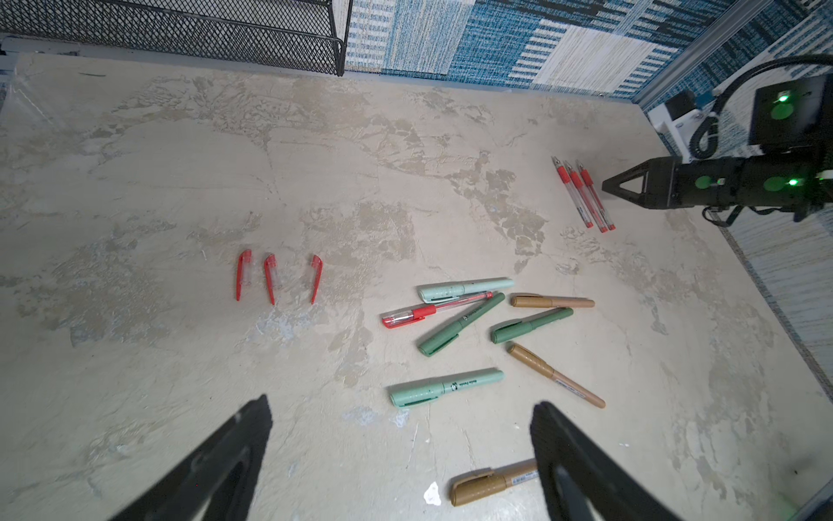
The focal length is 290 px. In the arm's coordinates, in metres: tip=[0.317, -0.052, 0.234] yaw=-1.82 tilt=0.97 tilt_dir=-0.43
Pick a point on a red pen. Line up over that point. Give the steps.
Red pen: pixel (397, 319)
Spot straight below the gripper: (339, 417)
Offset right in the image ≈ 0.056 m
Offset up in the image ≈ 0.092 m
Image right, in the arm's axes = (cos(yaw), sin(yaw)) = (cos(-1.82), sin(-1.82)) = (-0.247, -0.969)
Image up, in the arm's axes = (-sin(yaw), cos(yaw)) = (0.969, -0.247)
Move = offset right × image right + offset up × image up = 0.056 × (-0.247, -0.969) + 0.092 × (0.969, -0.247) = (0.075, -0.077) m
Goal = tip + move = (0.317, -0.052) + (0.075, -0.077) = (0.392, -0.129) m
Distance to move = √(0.075² + (-0.077)²) = 0.107 m
Already lined up (within 0.02 m)? 0.107 ≥ 0.02, so no
